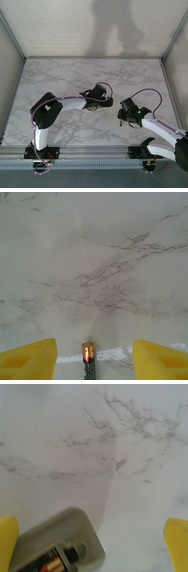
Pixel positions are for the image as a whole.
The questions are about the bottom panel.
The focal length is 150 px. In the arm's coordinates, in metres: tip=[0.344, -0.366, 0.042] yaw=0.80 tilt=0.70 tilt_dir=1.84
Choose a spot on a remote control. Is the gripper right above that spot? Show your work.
Remote control: pixel (71, 529)
Going straight down, the gripper lands at: (86, 522)
Gap right in the image ~ -0.011 m
Gap up in the image ~ -0.005 m
Image right, in the arm's axes = (cos(yaw), sin(yaw)) = (cos(0.80), sin(0.80)) = (0.697, 0.717)
Image up, in the arm's axes = (-sin(yaw), cos(yaw)) = (-0.717, 0.697)
Move = gap right * image right + gap up * image up = -0.011 * (0.697, 0.717) + (-0.005) * (-0.717, 0.697) = (-0.004, -0.011) m
Target = tip + move = (0.344, -0.366) + (-0.004, -0.011) = (0.340, -0.377) m
Distance to move = sqrt((-0.004)**2 + (-0.011)**2) = 0.012 m
Lined up (within 0.02 m)? 0.012 < 0.02, so yes
